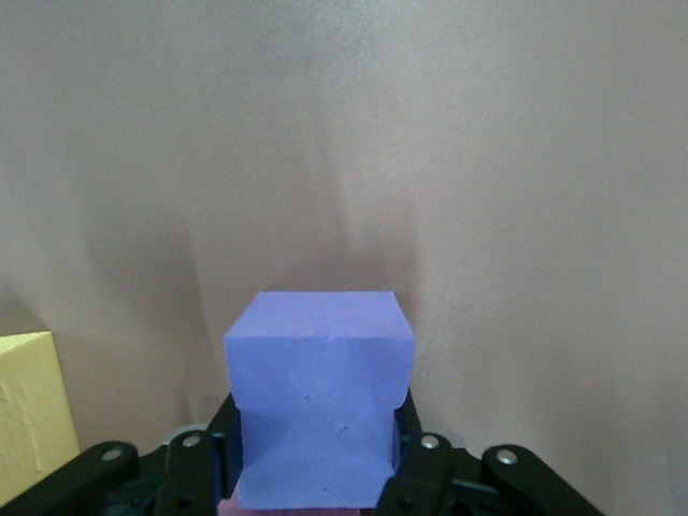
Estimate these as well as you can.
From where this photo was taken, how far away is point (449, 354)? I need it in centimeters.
19.0 cm
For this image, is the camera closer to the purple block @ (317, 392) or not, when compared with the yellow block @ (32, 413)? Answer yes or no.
yes
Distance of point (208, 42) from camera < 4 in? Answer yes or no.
no
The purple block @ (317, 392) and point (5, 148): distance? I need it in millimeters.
171 mm
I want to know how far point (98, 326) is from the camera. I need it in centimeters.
19.0 cm
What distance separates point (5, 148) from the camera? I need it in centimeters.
17.8 cm
